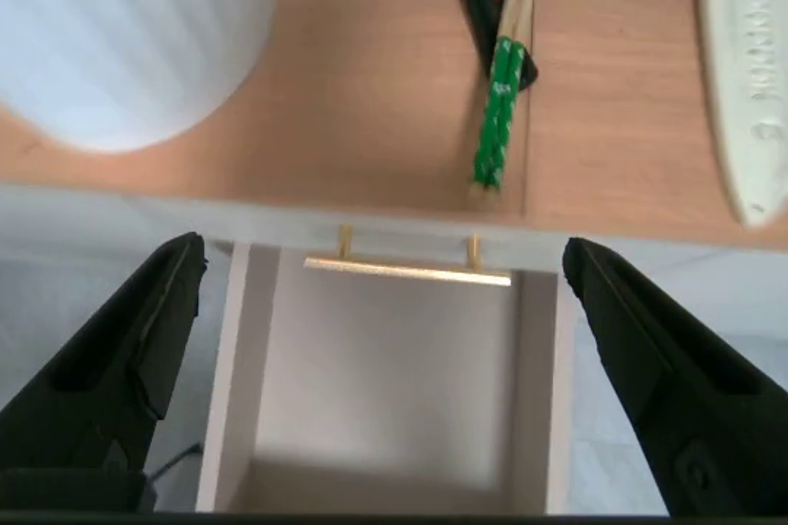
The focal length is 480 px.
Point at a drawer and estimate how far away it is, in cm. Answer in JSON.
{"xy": [391, 391], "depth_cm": 60.7}
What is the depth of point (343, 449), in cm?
60.1
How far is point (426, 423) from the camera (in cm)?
59.8
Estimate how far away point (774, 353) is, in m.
0.912
